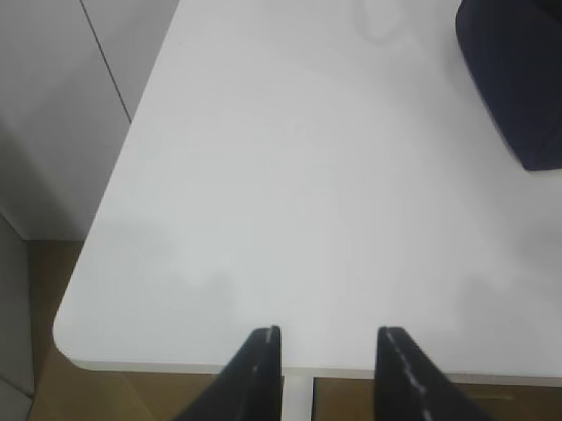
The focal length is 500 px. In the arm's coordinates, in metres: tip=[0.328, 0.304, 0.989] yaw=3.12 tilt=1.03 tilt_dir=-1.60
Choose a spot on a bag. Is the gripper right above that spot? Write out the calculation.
Bag: pixel (558, 66)
Where the gripper would land: below the image
Error right in the image ≈ 0.170 m
Error up in the image ≈ 0.274 m
Image right, in the arm's axes = (cos(yaw), sin(yaw)) = (cos(3.12), sin(3.12)) = (-1.000, 0.022)
Image up, in the arm's axes = (-sin(yaw), cos(yaw)) = (-0.022, -1.000)
Move = error right × image right + error up × image up = 0.170 × (-1.000, 0.022) + 0.274 × (-0.022, -1.000) = (-0.176, -0.270) m
Target = tip + move = (0.328, 0.304) + (-0.176, -0.270) = (0.152, 0.034) m
Distance to move = √((-0.176)² + (-0.270)²) = 0.322 m
Lined up (within 0.02 m)? 0.322 ≥ 0.02, so no
